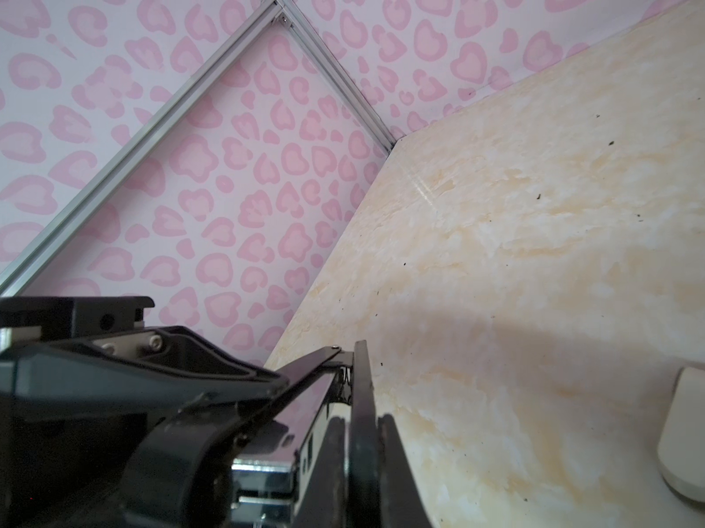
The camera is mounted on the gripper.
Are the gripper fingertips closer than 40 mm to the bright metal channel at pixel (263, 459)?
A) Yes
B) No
A
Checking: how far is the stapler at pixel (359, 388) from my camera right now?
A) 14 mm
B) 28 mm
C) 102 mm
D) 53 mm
C
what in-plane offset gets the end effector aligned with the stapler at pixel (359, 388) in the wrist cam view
1 mm right, 6 mm up
